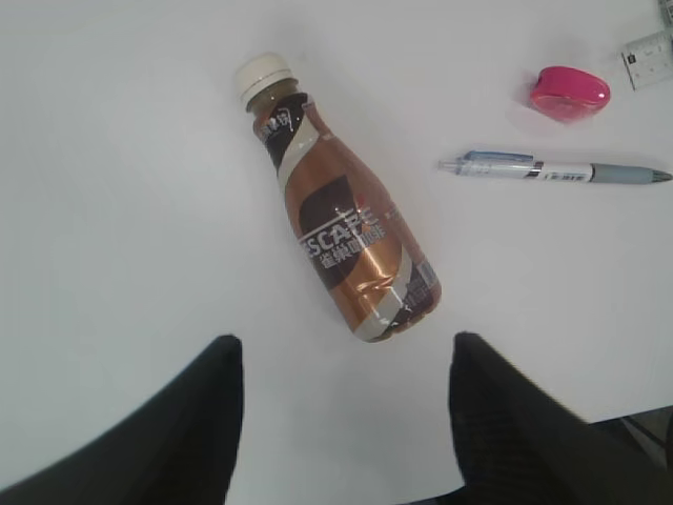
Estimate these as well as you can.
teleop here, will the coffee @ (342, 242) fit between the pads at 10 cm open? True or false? True
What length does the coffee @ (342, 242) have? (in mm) 163 mm
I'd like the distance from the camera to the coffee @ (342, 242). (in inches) 10.5 in
